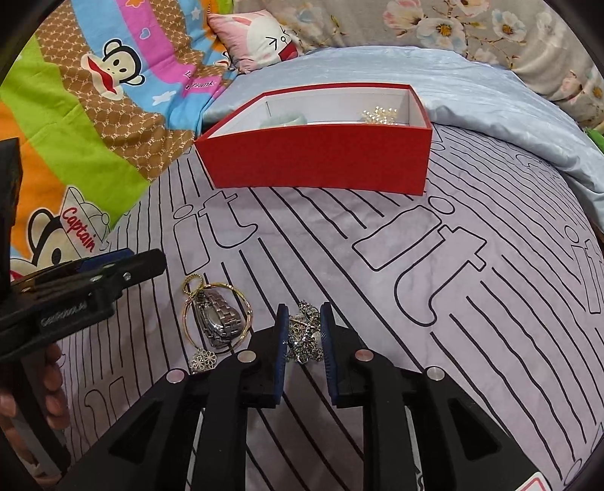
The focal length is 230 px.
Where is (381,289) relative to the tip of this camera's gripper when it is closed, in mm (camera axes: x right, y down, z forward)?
(50, -13, 17)

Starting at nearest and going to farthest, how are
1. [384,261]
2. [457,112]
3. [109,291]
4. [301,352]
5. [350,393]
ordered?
1. [350,393]
2. [109,291]
3. [301,352]
4. [384,261]
5. [457,112]

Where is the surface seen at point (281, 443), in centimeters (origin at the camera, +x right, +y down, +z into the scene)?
(-1.2, 10.7, 10.0)

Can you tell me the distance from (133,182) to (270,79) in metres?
0.42

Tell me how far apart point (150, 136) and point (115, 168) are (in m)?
0.12

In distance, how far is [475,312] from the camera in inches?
4.70

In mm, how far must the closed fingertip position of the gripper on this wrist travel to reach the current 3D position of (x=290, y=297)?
31

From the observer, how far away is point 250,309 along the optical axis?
0.16m

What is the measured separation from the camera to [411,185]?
18.2 centimetres

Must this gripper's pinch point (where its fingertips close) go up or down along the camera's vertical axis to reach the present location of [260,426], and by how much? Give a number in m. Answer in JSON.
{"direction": "down", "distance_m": 0.064}

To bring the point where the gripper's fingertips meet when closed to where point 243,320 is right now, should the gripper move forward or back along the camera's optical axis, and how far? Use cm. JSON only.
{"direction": "forward", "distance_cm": 2.4}

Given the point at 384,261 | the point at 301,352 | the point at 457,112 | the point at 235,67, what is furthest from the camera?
the point at 235,67

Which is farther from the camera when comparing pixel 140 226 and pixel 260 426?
pixel 140 226

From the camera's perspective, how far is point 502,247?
13.9 cm

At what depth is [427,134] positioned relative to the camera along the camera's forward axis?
0.14 meters

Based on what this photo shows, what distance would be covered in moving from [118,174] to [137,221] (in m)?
0.17

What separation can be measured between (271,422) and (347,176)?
19.7cm

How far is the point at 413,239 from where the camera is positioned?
163mm

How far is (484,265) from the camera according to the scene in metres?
0.14

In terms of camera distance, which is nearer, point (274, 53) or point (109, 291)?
point (109, 291)

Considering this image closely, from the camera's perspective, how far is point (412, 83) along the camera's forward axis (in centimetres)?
33.0

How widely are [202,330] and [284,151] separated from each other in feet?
0.53

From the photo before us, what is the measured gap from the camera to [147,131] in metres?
0.37

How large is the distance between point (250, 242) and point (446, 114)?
327mm

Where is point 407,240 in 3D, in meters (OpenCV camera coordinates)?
(0.078, -0.010, 0.163)

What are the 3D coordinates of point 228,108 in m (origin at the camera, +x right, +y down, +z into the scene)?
(-0.150, -0.291, 0.386)

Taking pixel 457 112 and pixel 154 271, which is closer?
pixel 154 271
